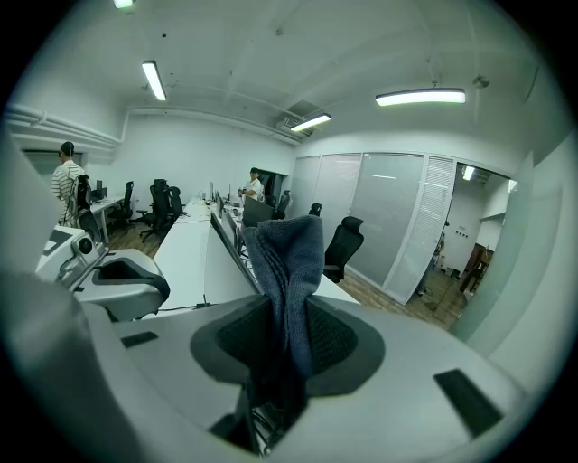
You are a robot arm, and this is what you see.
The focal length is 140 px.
**Question:** Can you tell if the surface at (237, 205) is closer to the camera than the surface at (384, 165)?
**Answer:** no

**Question:** Depth reading at the surface at (360, 235)?
**Answer:** 145 centimeters

**Question:** Is distance camera to the surface at (230, 137) smaller than 700 centimeters?
**Answer:** yes

**Question:** i need the depth for the surface at (167, 177)
**Answer:** 268 centimeters

